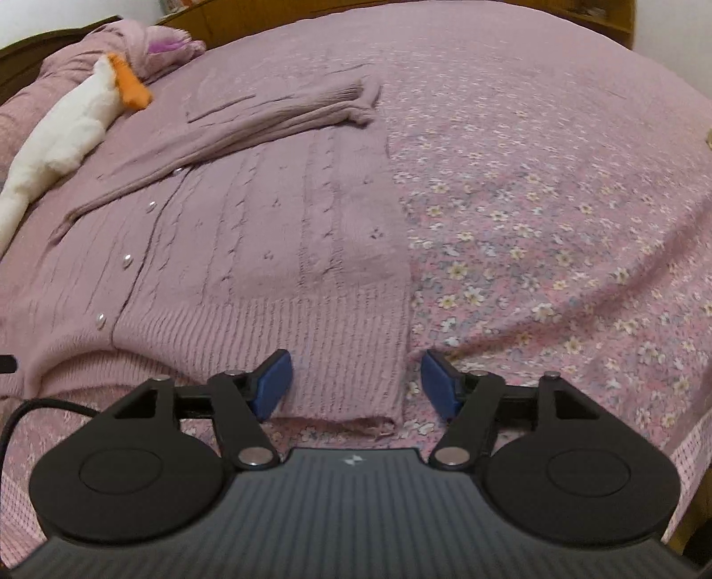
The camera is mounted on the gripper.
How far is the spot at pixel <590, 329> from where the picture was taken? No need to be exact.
16 centimeters
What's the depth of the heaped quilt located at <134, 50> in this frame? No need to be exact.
87 centimeters
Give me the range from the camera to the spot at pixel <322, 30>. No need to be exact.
87 centimeters
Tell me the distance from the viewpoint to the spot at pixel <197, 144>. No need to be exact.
37 centimeters
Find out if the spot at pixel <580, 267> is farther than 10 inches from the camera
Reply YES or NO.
NO
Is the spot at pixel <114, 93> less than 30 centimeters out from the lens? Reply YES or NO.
NO
